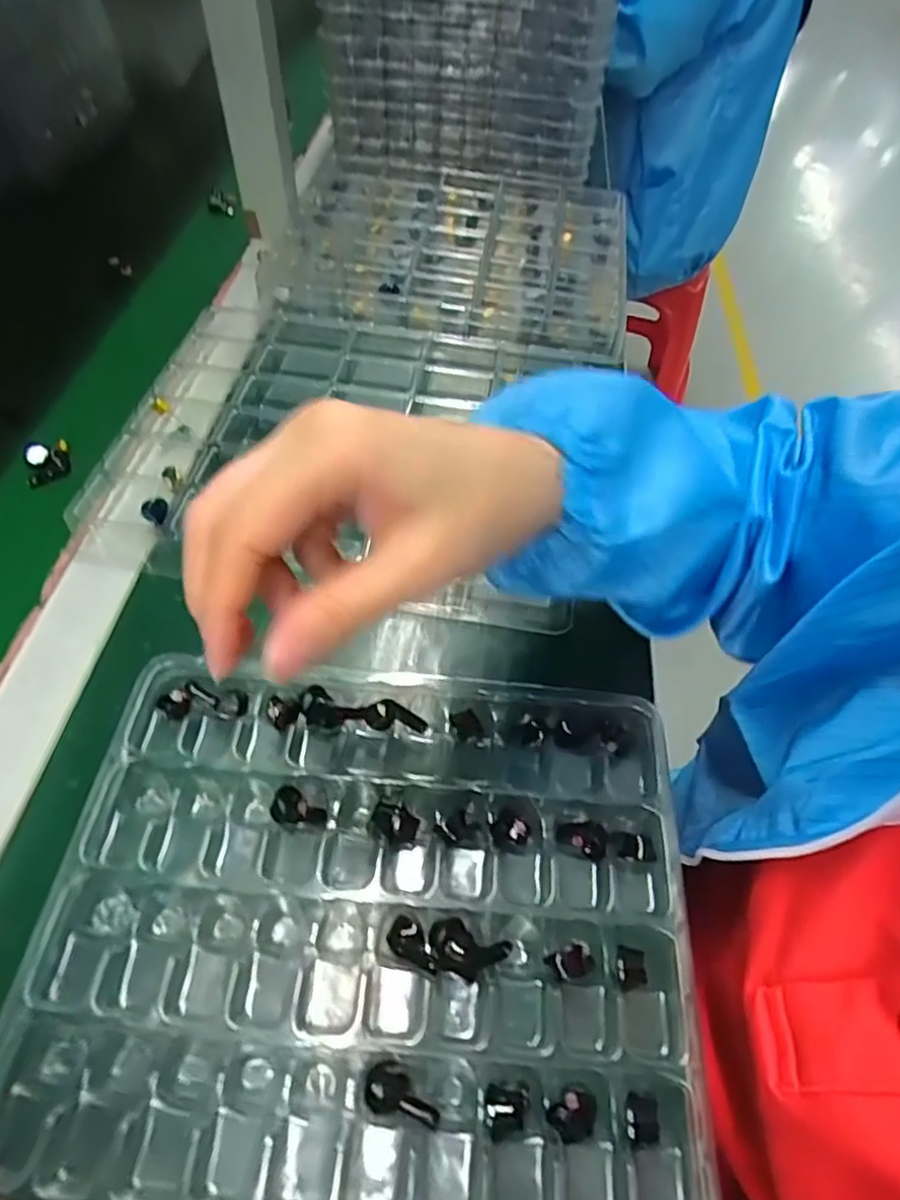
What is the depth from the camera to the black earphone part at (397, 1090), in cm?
23.6
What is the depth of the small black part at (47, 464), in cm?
43.8
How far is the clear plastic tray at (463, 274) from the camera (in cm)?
59.7
